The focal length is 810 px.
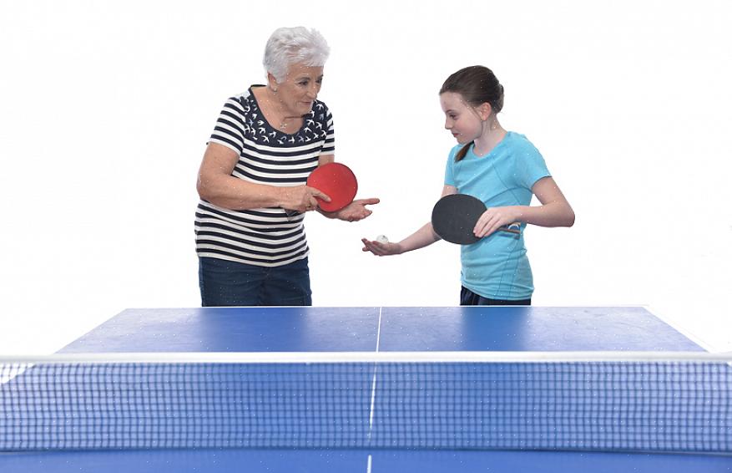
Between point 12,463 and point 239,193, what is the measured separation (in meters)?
1.35

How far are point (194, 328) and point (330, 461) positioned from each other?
1.21 metres

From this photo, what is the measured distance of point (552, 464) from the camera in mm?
1916

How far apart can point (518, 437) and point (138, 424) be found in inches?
38.5

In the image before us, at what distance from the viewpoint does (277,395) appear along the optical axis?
225 cm

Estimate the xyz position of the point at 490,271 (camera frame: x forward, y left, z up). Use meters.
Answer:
(3.18, -0.49, -0.14)

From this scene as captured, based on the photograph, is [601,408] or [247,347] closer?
[601,408]

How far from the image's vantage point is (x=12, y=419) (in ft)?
7.00

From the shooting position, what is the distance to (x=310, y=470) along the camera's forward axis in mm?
1886

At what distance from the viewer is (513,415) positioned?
2111 millimetres

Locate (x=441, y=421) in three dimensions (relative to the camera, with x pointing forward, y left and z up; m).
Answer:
(2.11, -0.20, -0.48)

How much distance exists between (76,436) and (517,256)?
69.1 inches

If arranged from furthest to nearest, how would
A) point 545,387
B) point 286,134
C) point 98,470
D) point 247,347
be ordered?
point 286,134 → point 247,347 → point 545,387 → point 98,470

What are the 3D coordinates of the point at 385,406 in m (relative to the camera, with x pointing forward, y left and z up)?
(2.18, -0.05, -0.46)

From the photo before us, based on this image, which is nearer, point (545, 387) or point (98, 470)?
point (98, 470)

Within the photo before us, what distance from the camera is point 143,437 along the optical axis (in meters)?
2.06

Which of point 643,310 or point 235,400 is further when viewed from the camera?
point 643,310

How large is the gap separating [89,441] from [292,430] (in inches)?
20.0

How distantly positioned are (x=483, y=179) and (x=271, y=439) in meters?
1.56

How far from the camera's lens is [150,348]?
9.05 ft

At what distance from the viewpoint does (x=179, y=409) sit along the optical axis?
7.18ft

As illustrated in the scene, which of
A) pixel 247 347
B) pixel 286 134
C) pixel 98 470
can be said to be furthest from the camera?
pixel 286 134

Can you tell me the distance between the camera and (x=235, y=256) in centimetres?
322
